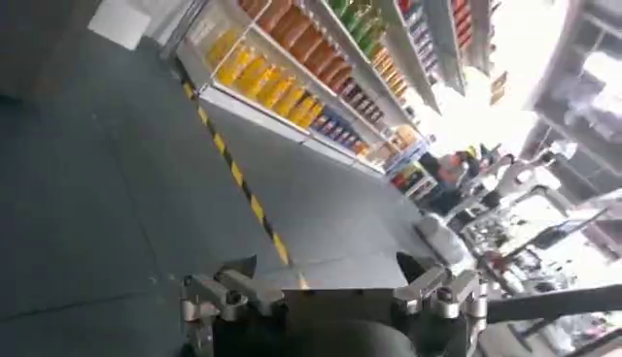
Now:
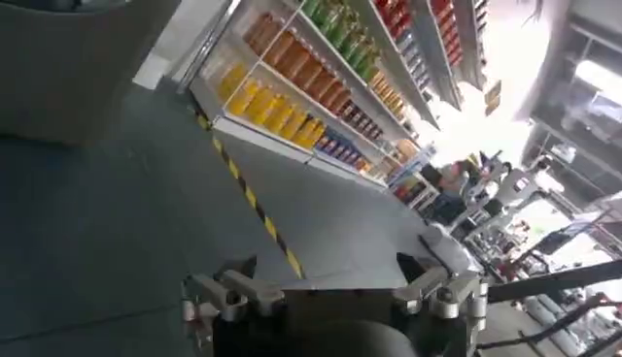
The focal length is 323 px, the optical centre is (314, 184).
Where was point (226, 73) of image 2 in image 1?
[217, 38]
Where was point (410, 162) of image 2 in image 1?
[410, 149]
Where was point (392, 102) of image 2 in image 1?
[395, 84]
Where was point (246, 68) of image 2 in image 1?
[238, 32]
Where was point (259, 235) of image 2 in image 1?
[243, 216]
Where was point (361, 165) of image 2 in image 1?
[358, 149]
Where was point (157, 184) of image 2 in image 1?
[125, 153]
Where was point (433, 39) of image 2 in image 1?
[444, 15]
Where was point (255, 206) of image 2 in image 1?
[241, 184]
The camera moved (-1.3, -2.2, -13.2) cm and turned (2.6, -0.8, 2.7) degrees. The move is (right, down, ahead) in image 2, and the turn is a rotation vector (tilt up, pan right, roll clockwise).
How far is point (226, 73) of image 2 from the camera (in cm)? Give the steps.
In image 1: (217, 38)
Lens distortion: small
With the camera's turn undone = (217, 38) rotated by (-2.6, 0.8, -2.7) degrees = (217, 60)
Parallax in y = 60 - 73 = -13 px
Pixels from centre = 60 - 184 = -124 px
Depth = (focal length * move down - pixels from centre * move ahead) / parallax = (323 * (-2.2) - (-124) * (-13.2)) / (-13) = (-710.6 - 1636.8) / (-13) = -2347.4 / (-13) = 180.6 cm
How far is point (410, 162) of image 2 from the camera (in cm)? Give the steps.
In image 1: (410, 149)
Lens distortion: small
With the camera's turn undone = (410, 149) rotated by (-2.6, 0.8, -2.7) degrees = (413, 159)
Parallax in x = 413 - 410 = 3 px, too small to triangulate
Depth by eye ≈ 425.0 cm
